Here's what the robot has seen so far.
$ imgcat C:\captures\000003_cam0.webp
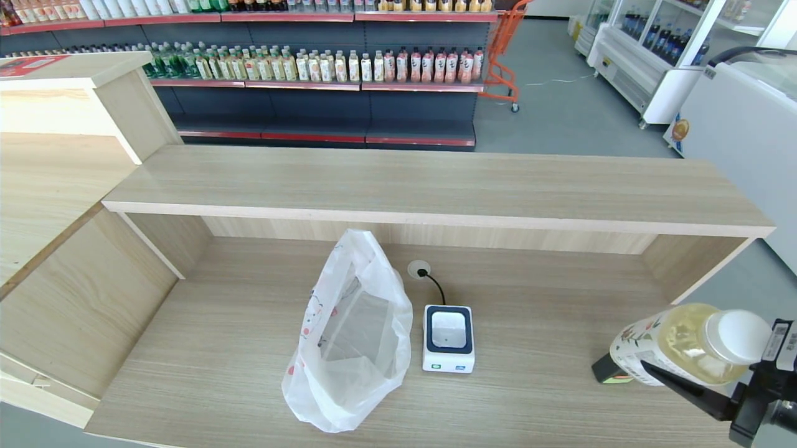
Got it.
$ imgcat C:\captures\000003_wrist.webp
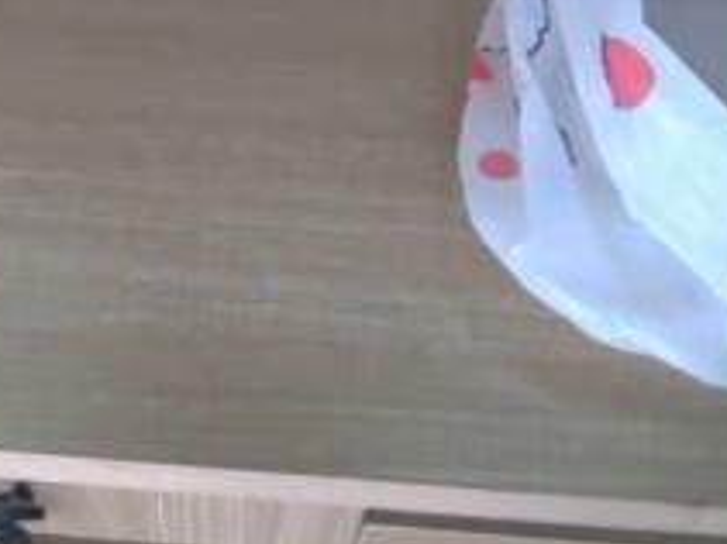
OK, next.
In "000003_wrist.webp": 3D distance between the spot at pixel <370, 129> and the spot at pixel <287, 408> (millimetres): 142
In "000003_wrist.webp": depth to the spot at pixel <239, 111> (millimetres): 512
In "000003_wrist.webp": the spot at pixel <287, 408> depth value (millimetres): 438
